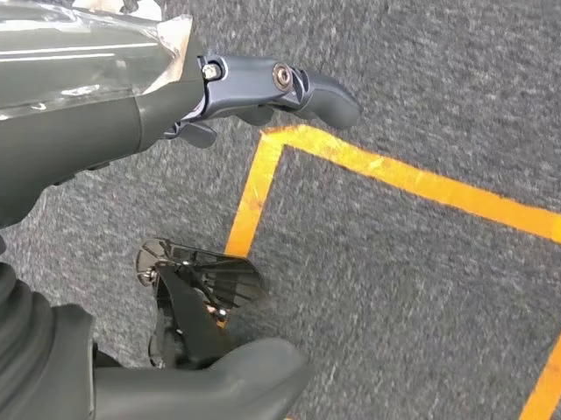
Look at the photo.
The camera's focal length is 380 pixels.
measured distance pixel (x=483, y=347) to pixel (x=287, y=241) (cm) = 32.7
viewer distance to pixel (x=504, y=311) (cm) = 54.6
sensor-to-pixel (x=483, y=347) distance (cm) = 56.0
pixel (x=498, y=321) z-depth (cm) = 55.1
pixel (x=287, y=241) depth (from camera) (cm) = 56.8
